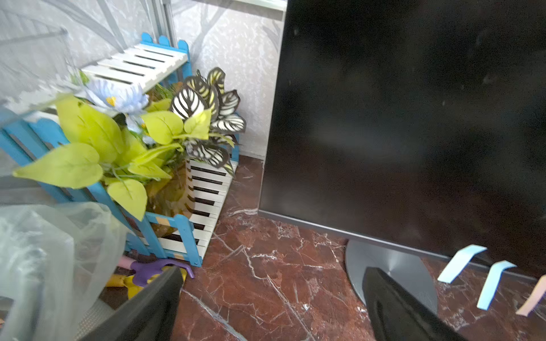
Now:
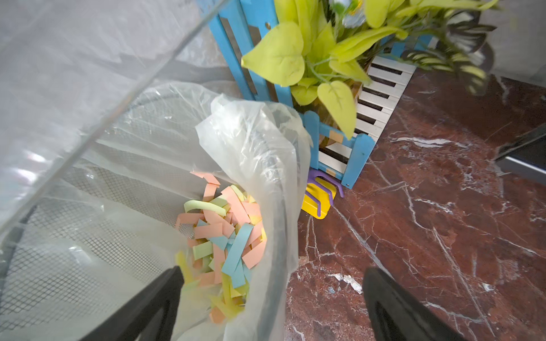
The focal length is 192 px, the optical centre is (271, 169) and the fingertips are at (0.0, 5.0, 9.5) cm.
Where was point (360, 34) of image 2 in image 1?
[156, 148]
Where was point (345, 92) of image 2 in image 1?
[137, 186]
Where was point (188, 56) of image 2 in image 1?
out of view
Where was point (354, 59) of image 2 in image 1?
[149, 163]
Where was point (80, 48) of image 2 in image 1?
out of view
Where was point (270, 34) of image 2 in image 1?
[55, 151]
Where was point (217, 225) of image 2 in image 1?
out of view
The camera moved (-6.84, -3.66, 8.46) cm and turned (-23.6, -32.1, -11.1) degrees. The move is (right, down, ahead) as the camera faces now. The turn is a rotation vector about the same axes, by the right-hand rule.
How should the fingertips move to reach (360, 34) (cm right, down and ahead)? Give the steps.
Match in image 1: (156, 148)
Lens distortion: small
Without the rotation = (156, 148) rotated by (23.6, 32.1, 11.1) degrees = (282, 55)
Disparity in x = 282 - 360 = -78 px
Pixels from centre = 282 - 271 = 11 px
Depth = (focal length * move right - pixels from centre * move ahead) / disparity = (192 * (-6.84) - 11 * 8.46) / (-78) = (-1313.28 - 93.06) / (-78) = -1406.34 / (-78) = 18.0 cm
Right of the camera: about 8.3 cm
Down from the camera: about -12.0 cm
From the fingertips = (right, down, depth) - fingertips = (8.3, -12.0, 18.0) - (0.0, 5.0, 9.5) = (8.3, -17.0, 8.5) cm
If I closed now, would that point be between the fingertips? no
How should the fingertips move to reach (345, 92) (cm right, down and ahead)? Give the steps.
Match in image 1: (137, 186)
Lens distortion: small
Without the rotation = (137, 186) rotated by (23.6, 32.1, 11.1) degrees = (265, 94)
Disparity in x = 265 - 345 = -80 px
Pixels from centre = 265 - 271 = -6 px
Depth = (focal length * move right - pixels from centre * move ahead) / disparity = (192 * (-6.84) - (-6) * 8.46) / (-80) = (-1313.28 - (-50.76)) / (-80) = -1262.52 / (-80) = 15.8 cm
Right of the camera: about 6.1 cm
Down from the camera: about -6.0 cm
From the fingertips = (right, down, depth) - fingertips = (6.1, -6.0, 15.8) - (0.0, 5.0, 9.5) = (6.1, -11.0, 6.3) cm
If I closed now, would that point be between the fingertips? no
